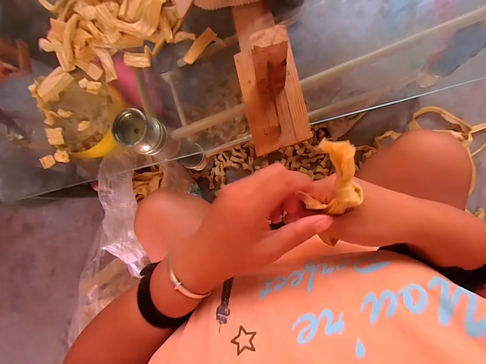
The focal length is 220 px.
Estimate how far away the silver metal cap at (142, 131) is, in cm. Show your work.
Edge pixels: (114, 119), (164, 145)
Physical size ≈ 11.4 cm
Apparent size = √((164 - 114)² + (145 - 119)²) = 56 px
Distance from the camera = focal length × physical size / apparent size = 220 × 11.4 / 56 = 44.8 cm
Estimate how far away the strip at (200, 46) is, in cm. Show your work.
Edge pixels: (214, 32), (184, 62)
Physical size ≈ 7.5 cm
Apparent size = √((214 - 184)² + (62 - 32)²) = 42 px
Distance from the camera = focal length × physical size / apparent size = 220 × 7.5 / 42 = 39.3 cm
